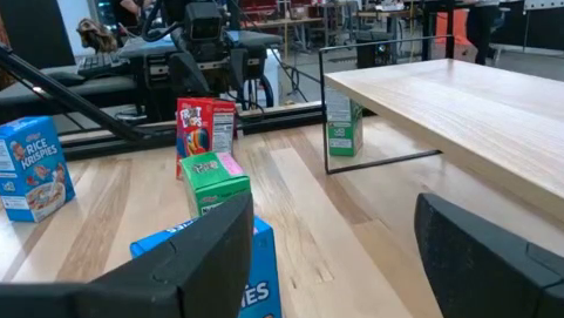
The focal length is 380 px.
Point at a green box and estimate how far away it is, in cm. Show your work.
Pixel: (217, 180)
Endpoints: (186, 189), (243, 171)
Span in the image = sqrt((243 - 186)**2 + (189 - 171)**2) = 60 px
Physical span ~ 4.6 cm
Depth = focal length * physical span / span in the image = 380 * 4.6 / 60 = 29.1 cm
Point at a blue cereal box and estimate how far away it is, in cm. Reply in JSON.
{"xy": [21, 148], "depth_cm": 45.8}
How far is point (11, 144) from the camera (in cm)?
44.6
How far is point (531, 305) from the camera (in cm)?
6.0
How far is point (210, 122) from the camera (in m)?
0.49
